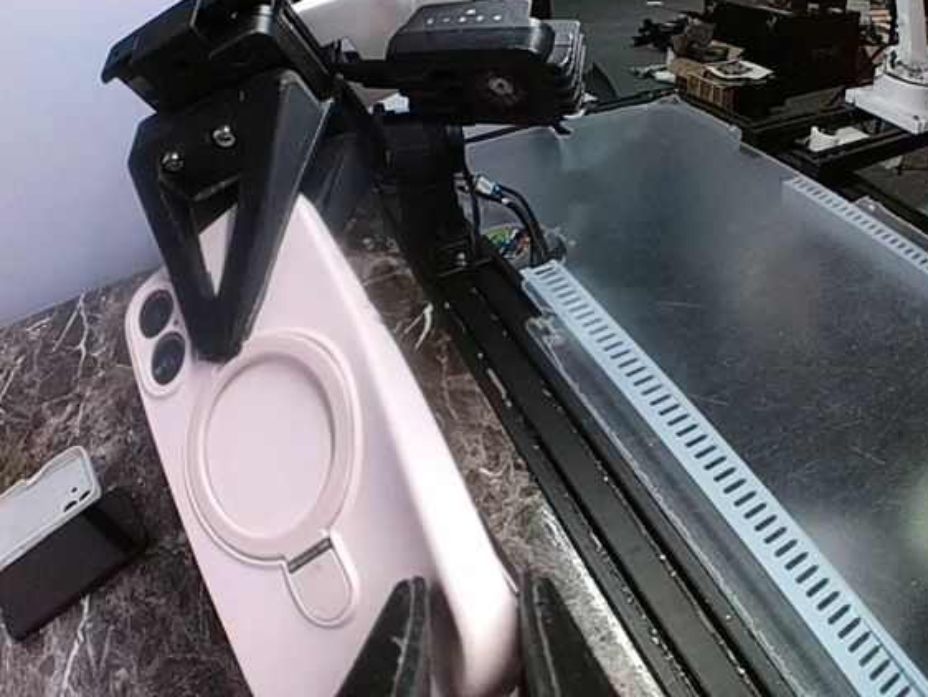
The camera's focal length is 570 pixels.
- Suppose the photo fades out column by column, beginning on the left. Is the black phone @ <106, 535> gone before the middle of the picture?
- Yes.
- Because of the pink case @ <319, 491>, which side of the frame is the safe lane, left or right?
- Right.
